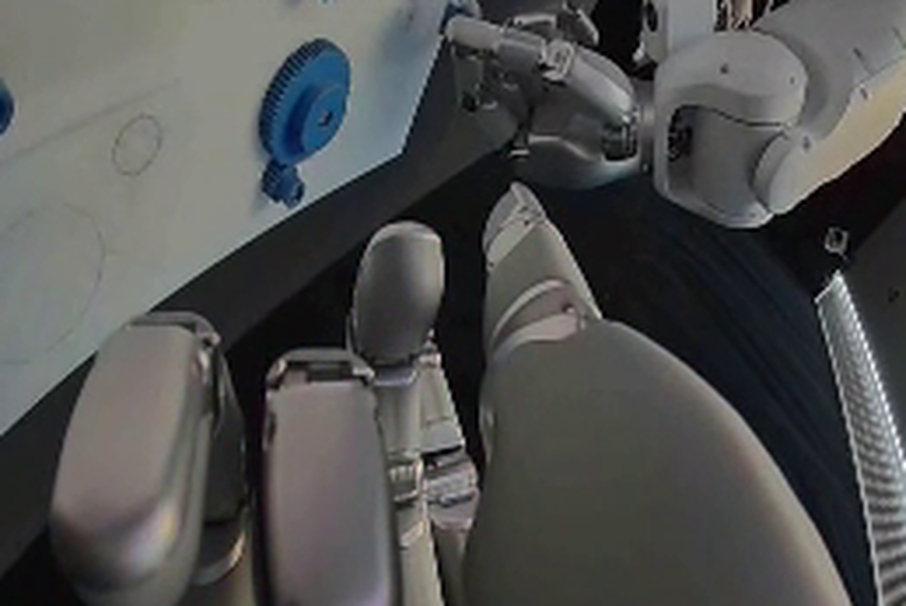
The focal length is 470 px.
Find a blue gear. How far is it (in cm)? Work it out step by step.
Location: (302, 110)
Edge pixels: (276, 163), (334, 48)
Apparent size = sqrt((334 - 276)**2 + (163 - 48)**2) = 129 px
Actual size ~ 5.9 cm
Depth = focal length * actual size / apparent size = 470 * 5.9 / 129 = 21.5 cm
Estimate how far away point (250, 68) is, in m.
0.18
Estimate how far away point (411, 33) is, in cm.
28.7
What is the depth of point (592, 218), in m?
1.47
